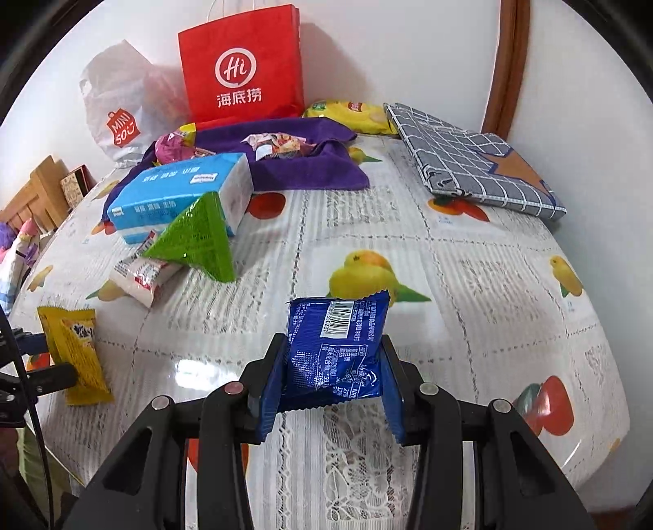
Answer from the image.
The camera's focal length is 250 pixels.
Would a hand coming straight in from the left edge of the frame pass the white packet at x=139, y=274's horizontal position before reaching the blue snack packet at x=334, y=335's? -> Yes
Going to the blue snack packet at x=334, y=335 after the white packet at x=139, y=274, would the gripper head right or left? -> Right
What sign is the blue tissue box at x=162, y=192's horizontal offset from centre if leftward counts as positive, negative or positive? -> Positive
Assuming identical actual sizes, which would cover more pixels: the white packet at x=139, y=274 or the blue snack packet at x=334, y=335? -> The blue snack packet
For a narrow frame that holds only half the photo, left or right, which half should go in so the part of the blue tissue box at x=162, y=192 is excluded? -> Right
